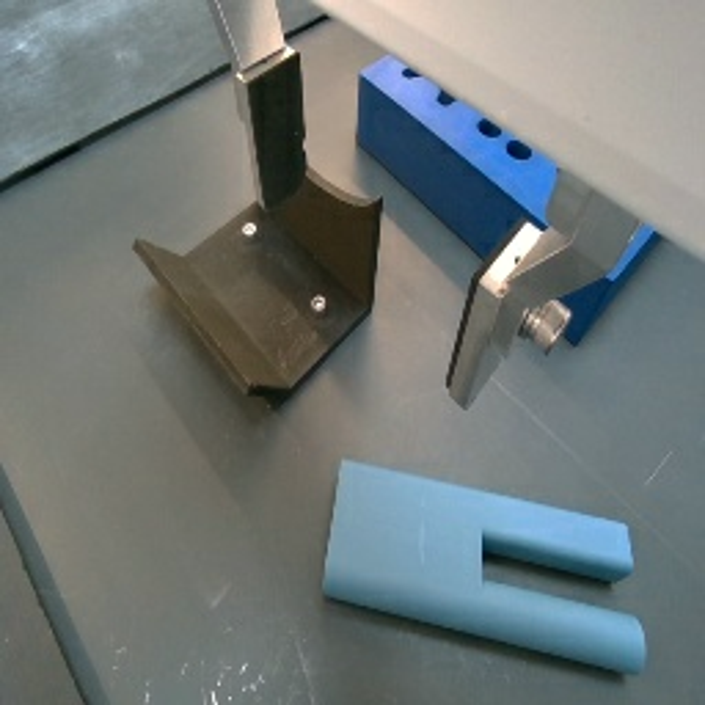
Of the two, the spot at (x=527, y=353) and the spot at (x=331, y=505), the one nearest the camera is the spot at (x=331, y=505).
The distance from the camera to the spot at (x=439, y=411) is 26.9 cm.
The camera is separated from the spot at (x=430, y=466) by 25.2 cm.
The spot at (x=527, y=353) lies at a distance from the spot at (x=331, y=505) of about 15.4 cm.
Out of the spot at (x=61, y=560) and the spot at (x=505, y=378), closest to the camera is the spot at (x=61, y=560).
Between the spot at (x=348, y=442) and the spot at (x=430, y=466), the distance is 5.0 cm.
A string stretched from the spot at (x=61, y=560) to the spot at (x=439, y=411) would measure 21.9 cm.
